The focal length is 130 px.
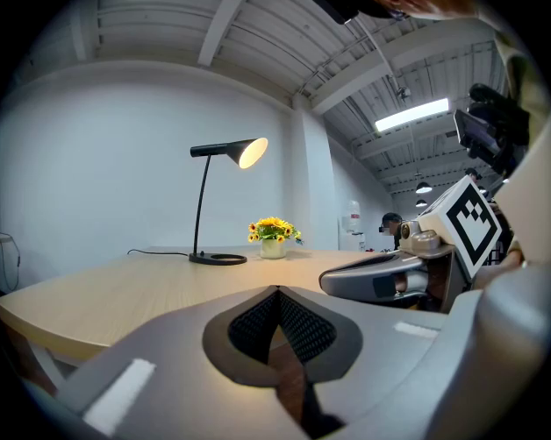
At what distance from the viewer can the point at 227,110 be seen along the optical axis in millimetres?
1204

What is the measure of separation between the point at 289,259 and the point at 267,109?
205.7cm

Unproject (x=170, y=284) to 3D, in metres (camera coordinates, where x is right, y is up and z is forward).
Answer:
(-0.196, -0.121, 0.196)

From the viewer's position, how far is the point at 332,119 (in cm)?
246.2

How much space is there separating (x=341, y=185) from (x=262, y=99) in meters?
2.126

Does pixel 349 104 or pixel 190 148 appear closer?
pixel 190 148

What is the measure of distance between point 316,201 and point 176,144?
146.4 cm

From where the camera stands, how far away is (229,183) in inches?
43.80

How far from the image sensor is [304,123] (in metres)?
1.611

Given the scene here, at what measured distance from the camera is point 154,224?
74.1 cm

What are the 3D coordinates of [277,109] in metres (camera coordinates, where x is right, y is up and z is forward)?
(0.030, 1.729, 1.701)

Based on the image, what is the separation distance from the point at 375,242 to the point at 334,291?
4.478 meters

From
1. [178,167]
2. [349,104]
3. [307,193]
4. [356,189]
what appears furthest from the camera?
[356,189]

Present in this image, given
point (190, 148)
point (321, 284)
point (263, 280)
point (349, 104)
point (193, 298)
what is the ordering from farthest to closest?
1. point (349, 104)
2. point (190, 148)
3. point (263, 280)
4. point (193, 298)
5. point (321, 284)

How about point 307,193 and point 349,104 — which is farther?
point 349,104

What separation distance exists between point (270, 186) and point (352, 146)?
3258 mm

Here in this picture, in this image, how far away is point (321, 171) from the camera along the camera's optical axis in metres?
1.595

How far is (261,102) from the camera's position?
152.5 centimetres

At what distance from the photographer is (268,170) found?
1.400m

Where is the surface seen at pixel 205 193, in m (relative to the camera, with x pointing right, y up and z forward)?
(-0.561, 0.215, 0.984)

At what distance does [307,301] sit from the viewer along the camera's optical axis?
0.255ft

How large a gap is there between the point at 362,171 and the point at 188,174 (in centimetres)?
448.0

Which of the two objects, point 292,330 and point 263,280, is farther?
point 263,280
